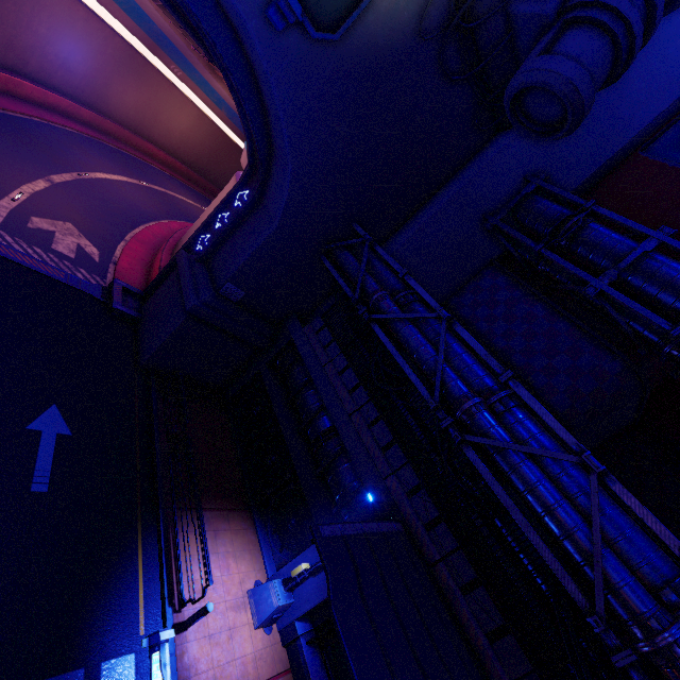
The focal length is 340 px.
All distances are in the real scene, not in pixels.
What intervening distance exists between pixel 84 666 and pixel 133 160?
1527 inches

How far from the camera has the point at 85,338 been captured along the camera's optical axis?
1353cm

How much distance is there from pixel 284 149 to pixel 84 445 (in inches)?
464

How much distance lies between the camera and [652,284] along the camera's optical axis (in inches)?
423

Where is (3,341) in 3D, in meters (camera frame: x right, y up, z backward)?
(-10.81, -0.05, -10.93)

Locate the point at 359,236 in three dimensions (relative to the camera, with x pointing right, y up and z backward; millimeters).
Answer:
(881, 4644, -15242)

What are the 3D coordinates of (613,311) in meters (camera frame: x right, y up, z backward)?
(9.12, 0.94, -11.33)

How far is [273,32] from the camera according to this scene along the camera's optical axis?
375 inches

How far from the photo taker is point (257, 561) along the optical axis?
12.1m

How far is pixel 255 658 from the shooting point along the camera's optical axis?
9828mm

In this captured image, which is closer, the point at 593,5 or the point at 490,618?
the point at 490,618

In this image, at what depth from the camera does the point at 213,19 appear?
421 inches

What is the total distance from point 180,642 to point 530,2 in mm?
21038

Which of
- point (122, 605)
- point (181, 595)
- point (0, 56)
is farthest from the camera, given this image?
point (0, 56)

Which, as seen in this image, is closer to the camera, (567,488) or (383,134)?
(567,488)

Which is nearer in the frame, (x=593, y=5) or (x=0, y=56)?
(x=593, y=5)

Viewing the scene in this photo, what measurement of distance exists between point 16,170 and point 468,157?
22773 millimetres

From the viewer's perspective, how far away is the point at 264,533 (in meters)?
13.1

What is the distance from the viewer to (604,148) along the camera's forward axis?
14.0 meters

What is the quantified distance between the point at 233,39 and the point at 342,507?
1600 cm

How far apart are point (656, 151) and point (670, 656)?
680 inches

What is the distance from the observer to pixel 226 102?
1512 inches

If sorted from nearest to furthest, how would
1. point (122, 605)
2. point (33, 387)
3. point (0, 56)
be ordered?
1. point (122, 605)
2. point (33, 387)
3. point (0, 56)
